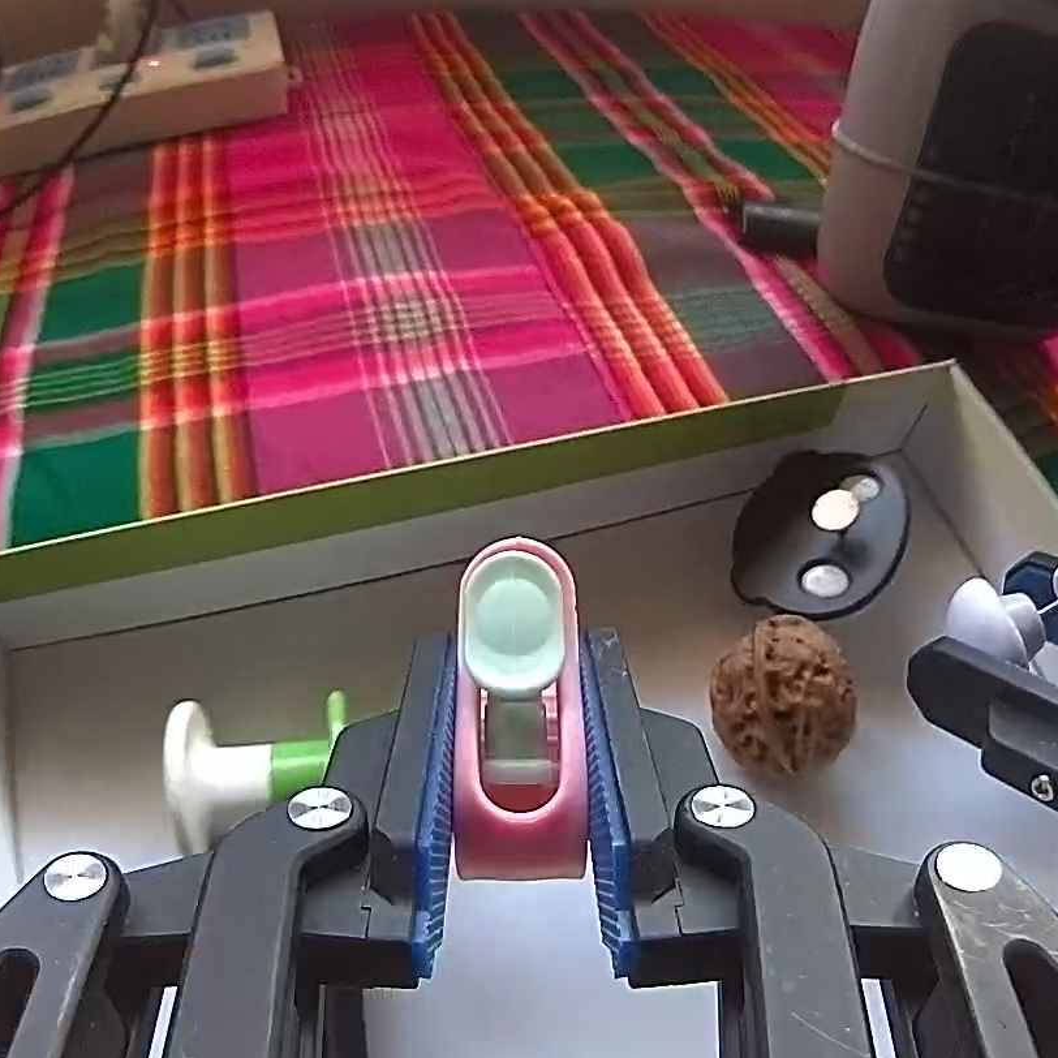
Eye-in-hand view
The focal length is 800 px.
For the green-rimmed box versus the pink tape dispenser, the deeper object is the green-rimmed box.
